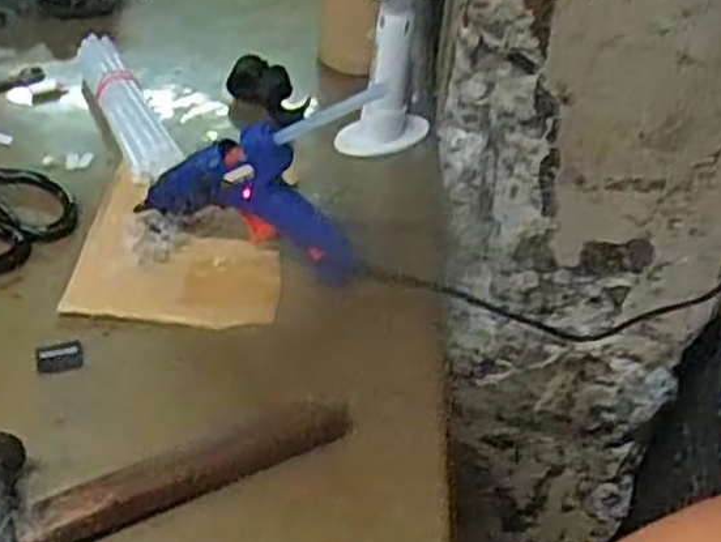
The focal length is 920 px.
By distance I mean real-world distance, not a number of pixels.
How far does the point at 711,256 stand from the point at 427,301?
223 millimetres

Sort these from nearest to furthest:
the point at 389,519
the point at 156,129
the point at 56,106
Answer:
the point at 389,519, the point at 156,129, the point at 56,106

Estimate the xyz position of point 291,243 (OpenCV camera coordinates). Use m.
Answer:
(-0.041, -0.016, 0.547)

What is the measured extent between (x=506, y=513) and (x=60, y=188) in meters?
0.506

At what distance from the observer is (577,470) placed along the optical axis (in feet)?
2.679

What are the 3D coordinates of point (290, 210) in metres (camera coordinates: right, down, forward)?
(-0.041, -0.035, 0.538)

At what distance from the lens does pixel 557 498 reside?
846mm

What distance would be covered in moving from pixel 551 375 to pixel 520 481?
0.464 feet

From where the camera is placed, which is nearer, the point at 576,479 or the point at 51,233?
the point at 51,233

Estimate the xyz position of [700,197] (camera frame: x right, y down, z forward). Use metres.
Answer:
(0.223, -0.047, 0.622)

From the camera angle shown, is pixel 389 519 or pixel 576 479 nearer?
pixel 389 519

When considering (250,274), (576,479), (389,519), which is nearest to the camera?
(389,519)

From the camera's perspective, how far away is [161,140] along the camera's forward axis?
2.084 ft

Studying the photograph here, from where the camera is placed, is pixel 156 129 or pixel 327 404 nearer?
pixel 327 404

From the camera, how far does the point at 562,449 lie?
79.4 centimetres

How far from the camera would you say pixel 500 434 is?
30.81 inches

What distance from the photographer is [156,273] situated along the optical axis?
0.564 metres

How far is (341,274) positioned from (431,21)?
0.206 meters

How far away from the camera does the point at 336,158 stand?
0.704m

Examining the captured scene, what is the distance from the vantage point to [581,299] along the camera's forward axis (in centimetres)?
68.5

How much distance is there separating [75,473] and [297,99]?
38.0cm

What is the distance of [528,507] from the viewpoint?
853 mm

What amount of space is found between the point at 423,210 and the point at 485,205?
64mm
